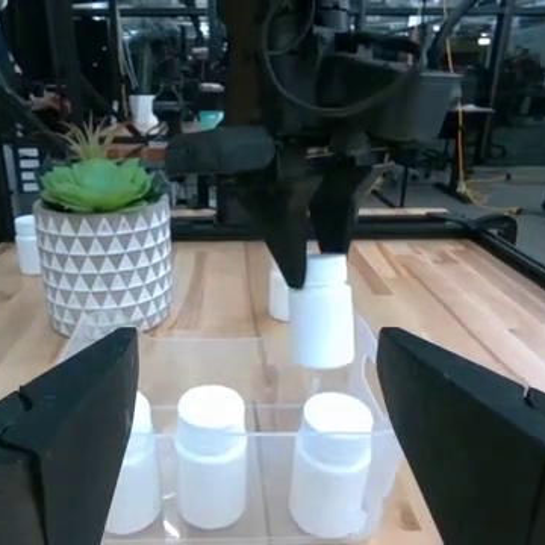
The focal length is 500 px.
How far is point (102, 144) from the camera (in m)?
0.53
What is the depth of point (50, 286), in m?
0.47
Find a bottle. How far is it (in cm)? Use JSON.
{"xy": [24, 249], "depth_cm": 61.2}
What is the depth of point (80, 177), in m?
0.45
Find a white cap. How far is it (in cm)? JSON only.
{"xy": [338, 417], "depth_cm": 24.9}
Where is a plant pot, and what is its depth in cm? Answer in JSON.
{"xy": [106, 250], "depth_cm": 43.9}
